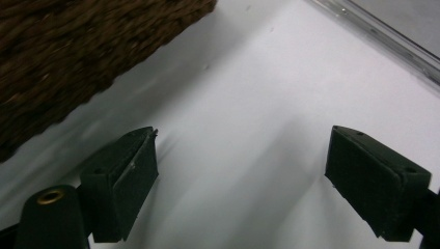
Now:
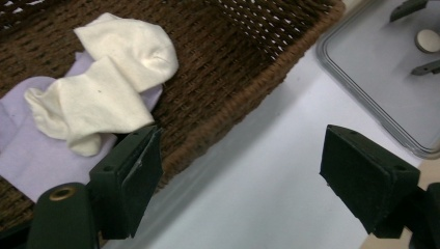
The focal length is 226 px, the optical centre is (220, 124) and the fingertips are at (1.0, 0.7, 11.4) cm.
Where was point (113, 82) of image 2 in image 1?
out of view
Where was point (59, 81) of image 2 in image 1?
out of view
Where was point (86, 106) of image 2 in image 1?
out of view
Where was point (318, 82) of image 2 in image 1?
[286, 12]
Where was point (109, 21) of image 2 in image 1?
out of view
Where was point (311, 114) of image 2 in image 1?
[279, 66]
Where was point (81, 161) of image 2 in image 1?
out of view
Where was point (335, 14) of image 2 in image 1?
out of view
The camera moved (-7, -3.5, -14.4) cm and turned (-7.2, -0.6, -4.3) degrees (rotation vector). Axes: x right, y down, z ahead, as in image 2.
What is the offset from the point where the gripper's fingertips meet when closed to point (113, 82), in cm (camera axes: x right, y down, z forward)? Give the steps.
Match in image 1: out of view, so can't triangulate
Depth: about 21.3 cm
Right of the camera = (x - centre x) * depth / focal length = (113 - 220) * 21.3 / 226 = -10.1 cm
Down from the camera = (y - centre y) * depth / focal length = (82 - 124) * 21.3 / 226 = -4.0 cm
Offset = (right, down, depth) - fingertips = (-10.1, -4.0, 21.3) - (1.0, 0.7, 11.4) = (-11.1, -4.7, 9.9) cm
Between the fingers? no
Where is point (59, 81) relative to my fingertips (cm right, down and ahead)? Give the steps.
Match in image 1: out of view, so can't triangulate
Depth: about 20.8 cm
Right of the camera: about -15.0 cm
Down from the camera: about -4.0 cm
Offset = (right, down, depth) - fingertips = (-15.0, -4.0, 20.8) - (1.0, 0.7, 11.4) = (-16.0, -4.7, 9.4) cm
Between the fingers? no
